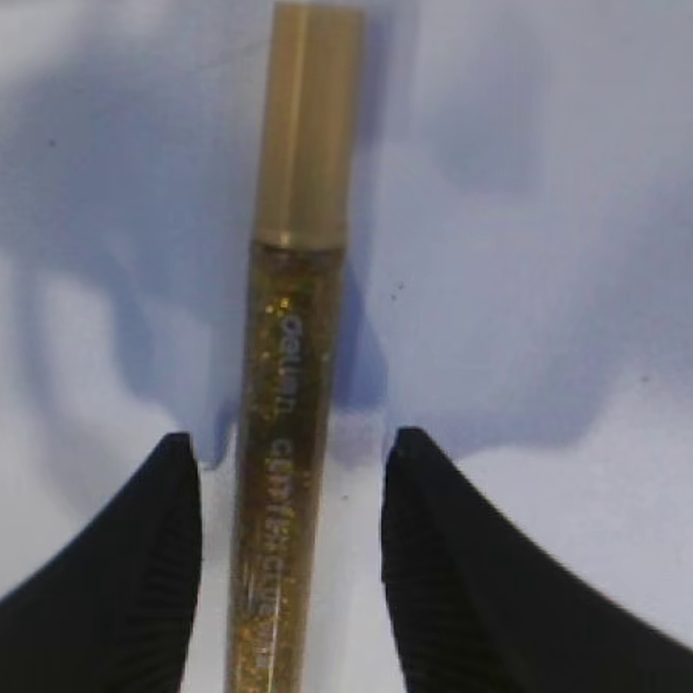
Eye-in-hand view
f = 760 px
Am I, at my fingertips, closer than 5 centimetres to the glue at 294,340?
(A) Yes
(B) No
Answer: A
